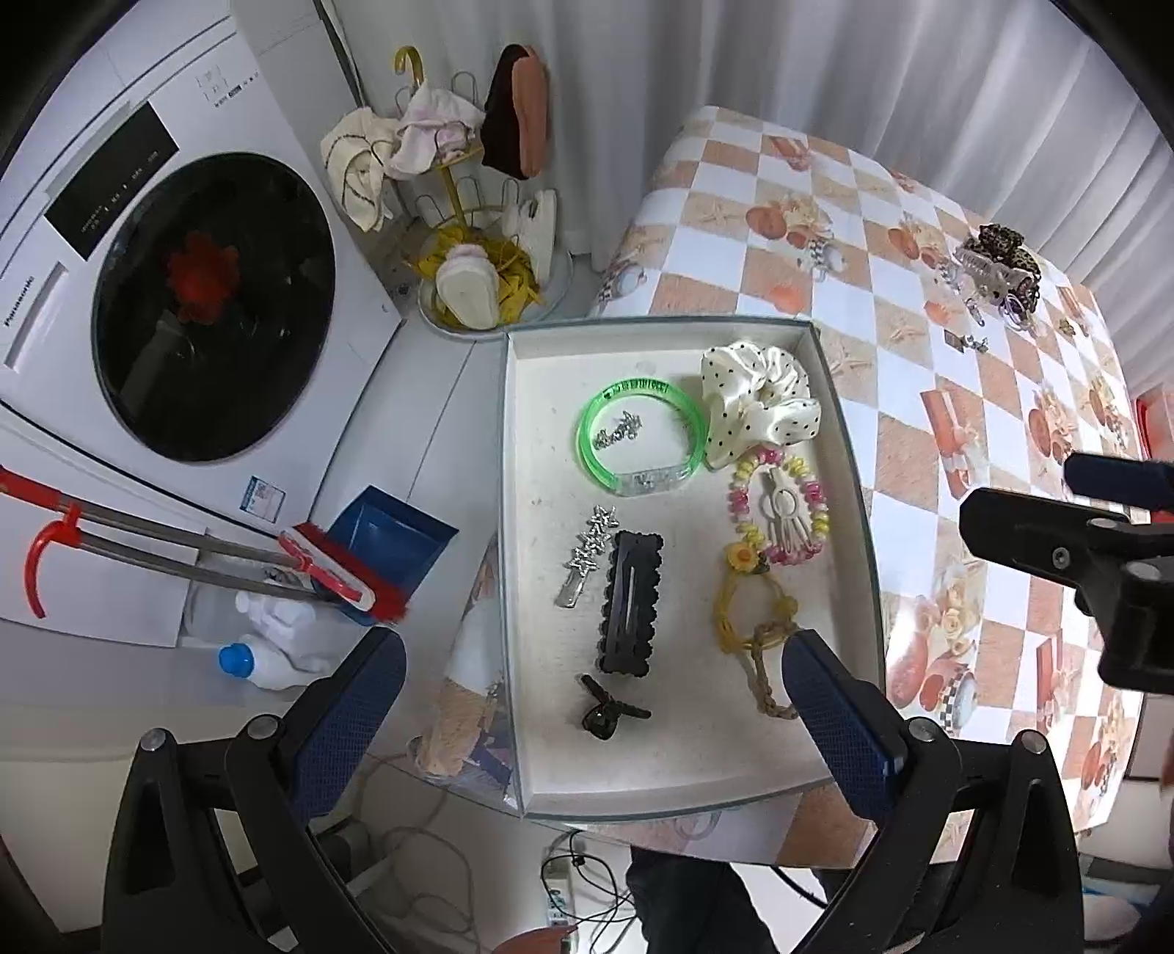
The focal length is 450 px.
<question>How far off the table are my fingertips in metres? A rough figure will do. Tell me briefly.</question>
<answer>I'd estimate 0.13 m.</answer>
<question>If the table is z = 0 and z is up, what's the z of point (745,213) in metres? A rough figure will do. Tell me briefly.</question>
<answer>It's 0.00 m up.</answer>
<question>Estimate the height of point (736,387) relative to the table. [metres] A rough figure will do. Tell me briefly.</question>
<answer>It's 0.05 m up.</answer>
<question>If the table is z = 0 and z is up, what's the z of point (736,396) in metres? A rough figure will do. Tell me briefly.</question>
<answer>Its height is 0.05 m.</answer>
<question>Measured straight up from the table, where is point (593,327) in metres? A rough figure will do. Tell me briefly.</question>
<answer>It's 0.03 m up.</answer>
